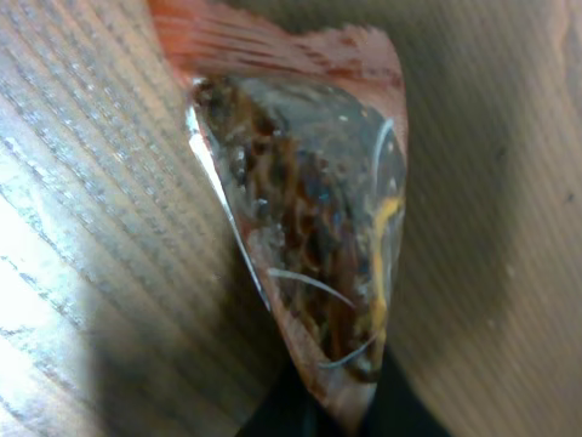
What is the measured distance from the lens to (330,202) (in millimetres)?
65

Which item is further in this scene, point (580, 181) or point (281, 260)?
point (580, 181)

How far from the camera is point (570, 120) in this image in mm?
121

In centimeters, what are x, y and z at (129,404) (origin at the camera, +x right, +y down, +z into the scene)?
(-3.3, 3.9, 8.4)

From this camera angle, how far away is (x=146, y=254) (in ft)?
0.268

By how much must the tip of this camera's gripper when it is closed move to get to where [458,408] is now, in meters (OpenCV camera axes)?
(0.045, 0.025, 0.025)

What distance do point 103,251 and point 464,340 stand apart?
4.01 inches

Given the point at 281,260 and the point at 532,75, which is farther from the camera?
the point at 532,75

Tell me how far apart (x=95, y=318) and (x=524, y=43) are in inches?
5.22

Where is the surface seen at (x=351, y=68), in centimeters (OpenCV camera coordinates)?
(1.3, -3.1, 8.0)

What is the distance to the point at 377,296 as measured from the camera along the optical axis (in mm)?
67

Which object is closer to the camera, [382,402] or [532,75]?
[382,402]

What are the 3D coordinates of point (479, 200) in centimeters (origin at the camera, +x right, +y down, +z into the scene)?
(5.6, -0.5, 11.1)

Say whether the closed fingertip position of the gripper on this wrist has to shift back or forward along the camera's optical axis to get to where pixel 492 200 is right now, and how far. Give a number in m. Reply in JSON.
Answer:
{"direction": "forward", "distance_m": 0.019}

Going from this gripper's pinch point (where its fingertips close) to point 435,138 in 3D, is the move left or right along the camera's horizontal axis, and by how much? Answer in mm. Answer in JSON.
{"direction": "right", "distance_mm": 31}

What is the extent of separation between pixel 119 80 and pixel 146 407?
6.6cm

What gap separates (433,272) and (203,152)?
0.071 metres

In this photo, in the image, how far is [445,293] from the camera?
0.111 meters

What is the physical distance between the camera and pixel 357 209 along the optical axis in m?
0.066

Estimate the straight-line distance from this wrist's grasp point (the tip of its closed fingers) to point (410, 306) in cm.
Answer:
3.0

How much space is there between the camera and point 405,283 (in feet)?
0.346

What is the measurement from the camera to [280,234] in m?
0.068

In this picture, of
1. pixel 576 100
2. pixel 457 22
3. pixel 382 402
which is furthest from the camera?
pixel 576 100

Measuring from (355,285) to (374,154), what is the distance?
0.024m

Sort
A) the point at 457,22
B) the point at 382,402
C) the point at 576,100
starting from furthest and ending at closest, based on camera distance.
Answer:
1. the point at 576,100
2. the point at 457,22
3. the point at 382,402

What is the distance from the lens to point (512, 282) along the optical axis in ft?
0.397

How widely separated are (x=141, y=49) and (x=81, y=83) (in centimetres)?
1.2
